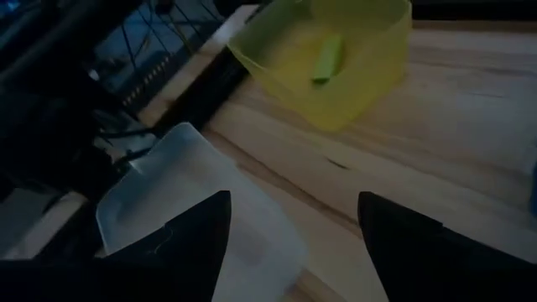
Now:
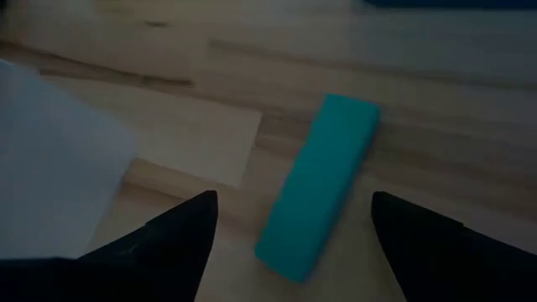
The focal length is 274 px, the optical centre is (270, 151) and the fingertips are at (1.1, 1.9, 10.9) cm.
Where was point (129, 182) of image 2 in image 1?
[299, 288]
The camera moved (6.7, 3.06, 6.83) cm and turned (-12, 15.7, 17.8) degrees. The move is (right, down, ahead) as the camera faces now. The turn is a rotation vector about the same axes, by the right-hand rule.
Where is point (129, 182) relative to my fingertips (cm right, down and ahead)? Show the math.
Match in image 1: (299, 288)
Lens distortion: small
Without the rotation = (299, 288) rotated by (12, -15.7, -17.8) degrees = (254, 219)
Disparity in x = 254 - 129 = 125 px
Pixels from centre = 254 - 270 = -16 px
Depth = (focal length * move right - pixels from centre * move ahead) / disparity = (274 * 6.7 - (-16) * 6.83) / 125 = (1835.8 - (-109.28)) / 125 = 1945.08 / 125 = 15.6 cm
Right of the camera = (x - centre x) * depth / focal length = (129 - 270) * 15.6 / 274 = -8.0 cm
Down from the camera = (y - centre y) * depth / focal length = (182 - 151) * 15.6 / 274 = 1.8 cm
From the fingertips = (right, down, depth) - fingertips = (-8.0, 1.8, 15.6) - (1.1, 1.9, 10.9) = (-9.1, -0.1, 4.7) cm
Is that point where the fingertips would close? no
